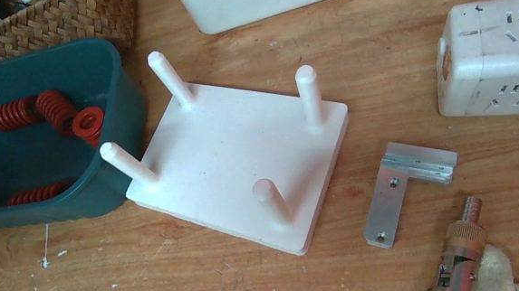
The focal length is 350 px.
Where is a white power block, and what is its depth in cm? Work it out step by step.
Position in the image: (490, 60)
Endpoints: (487, 1), (487, 115)
Span in the image = 115 - 1 = 114 px
Physical span ≈ 7.1 cm
Distance from the camera = focal length · physical span / span in the image = 350 · 7.1 / 114 = 21.8 cm
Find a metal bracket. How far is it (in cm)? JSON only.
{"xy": [387, 210], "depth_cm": 23.7}
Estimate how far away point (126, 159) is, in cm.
25.6
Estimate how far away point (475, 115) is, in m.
0.24
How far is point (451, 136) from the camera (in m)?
0.25
